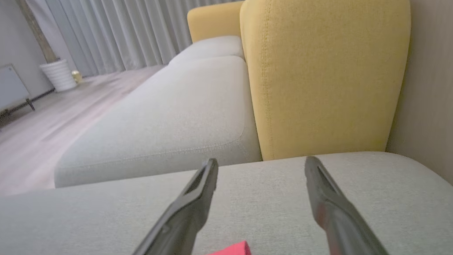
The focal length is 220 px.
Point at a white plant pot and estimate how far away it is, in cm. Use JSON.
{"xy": [56, 69], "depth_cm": 265.9}
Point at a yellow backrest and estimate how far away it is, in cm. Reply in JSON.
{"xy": [325, 18], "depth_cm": 35.8}
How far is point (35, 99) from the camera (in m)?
2.584
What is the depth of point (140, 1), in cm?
298.7
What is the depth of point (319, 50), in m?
0.381
